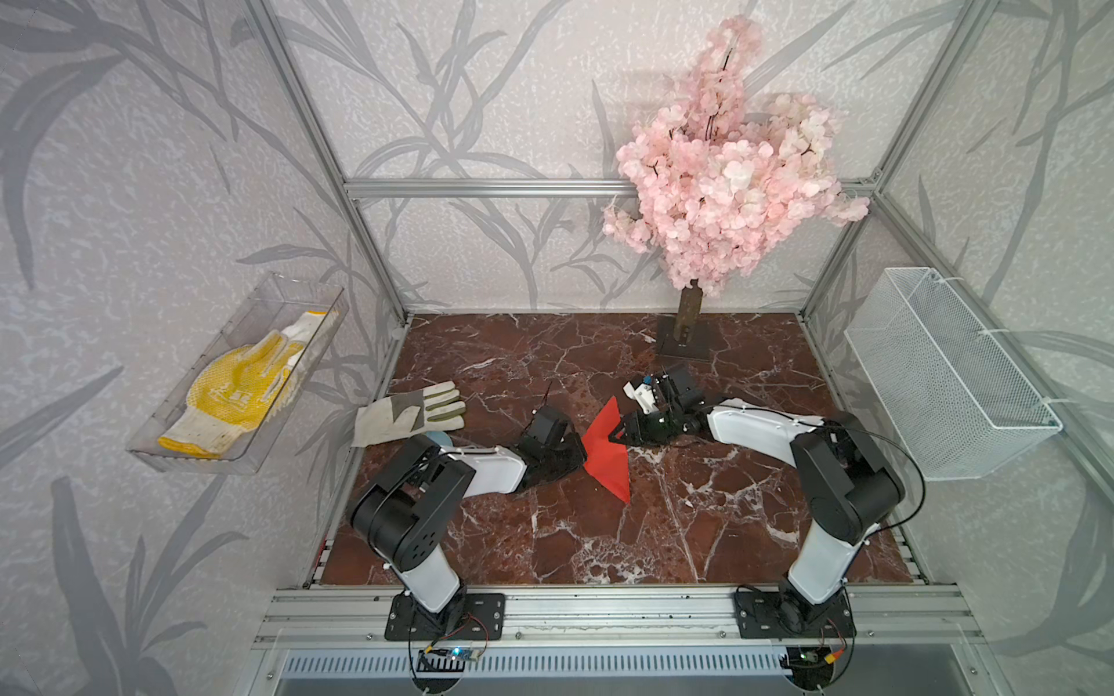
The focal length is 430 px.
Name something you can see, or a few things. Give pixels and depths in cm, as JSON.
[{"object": "aluminium base rail", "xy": [296, 618], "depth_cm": 76.9}, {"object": "aluminium frame corner post", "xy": [269, 10], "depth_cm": 71.8}, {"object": "pink cherry blossom tree", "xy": [722, 184], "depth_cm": 61.0}, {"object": "horizontal aluminium back bar", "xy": [359, 189], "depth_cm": 95.4}, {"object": "white wire mesh basket", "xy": [956, 397], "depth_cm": 63.5}, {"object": "white grey work glove", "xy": [438, 408], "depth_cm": 101.9}]
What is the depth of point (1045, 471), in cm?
63.7
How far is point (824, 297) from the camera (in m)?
1.193
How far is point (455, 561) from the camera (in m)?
0.817
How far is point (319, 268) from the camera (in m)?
0.915
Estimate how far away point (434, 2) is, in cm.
72.6
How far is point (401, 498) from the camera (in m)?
0.489
